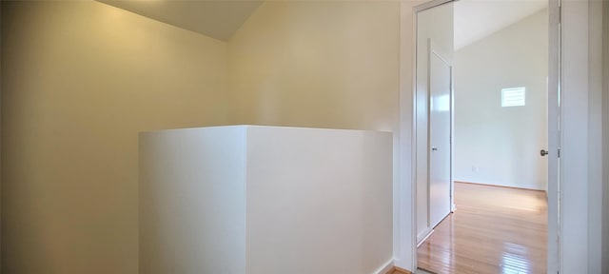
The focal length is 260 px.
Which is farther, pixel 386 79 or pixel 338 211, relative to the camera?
pixel 386 79

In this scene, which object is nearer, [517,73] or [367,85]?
[367,85]

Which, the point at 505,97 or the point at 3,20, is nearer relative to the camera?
the point at 3,20

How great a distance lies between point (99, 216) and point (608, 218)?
3323 millimetres

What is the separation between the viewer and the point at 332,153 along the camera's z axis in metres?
1.45

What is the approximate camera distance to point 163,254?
1589 mm

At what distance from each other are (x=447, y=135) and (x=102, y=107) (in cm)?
361

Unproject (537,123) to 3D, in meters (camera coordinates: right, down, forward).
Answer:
(4.16, -0.25, 4.62)

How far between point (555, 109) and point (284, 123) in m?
2.01

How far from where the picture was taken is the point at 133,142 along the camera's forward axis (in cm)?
227

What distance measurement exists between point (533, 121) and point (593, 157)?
164 inches

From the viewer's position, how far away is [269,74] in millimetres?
2754

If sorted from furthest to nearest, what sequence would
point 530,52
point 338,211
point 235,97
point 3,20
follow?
1. point 530,52
2. point 235,97
3. point 3,20
4. point 338,211

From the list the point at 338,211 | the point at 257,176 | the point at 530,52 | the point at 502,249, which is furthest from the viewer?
the point at 530,52

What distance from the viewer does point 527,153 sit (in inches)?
187

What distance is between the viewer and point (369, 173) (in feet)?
5.74

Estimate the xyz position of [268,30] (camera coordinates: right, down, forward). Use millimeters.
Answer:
(-380, -1129, 2756)

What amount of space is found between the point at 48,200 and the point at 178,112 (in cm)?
118

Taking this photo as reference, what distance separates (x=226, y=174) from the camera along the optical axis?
113 cm

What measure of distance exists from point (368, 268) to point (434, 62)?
2.14 metres

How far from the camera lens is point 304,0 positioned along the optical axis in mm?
2461

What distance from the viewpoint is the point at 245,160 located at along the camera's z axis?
1049 mm

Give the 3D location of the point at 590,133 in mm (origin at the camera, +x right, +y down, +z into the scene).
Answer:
(1542, -18, 1396)
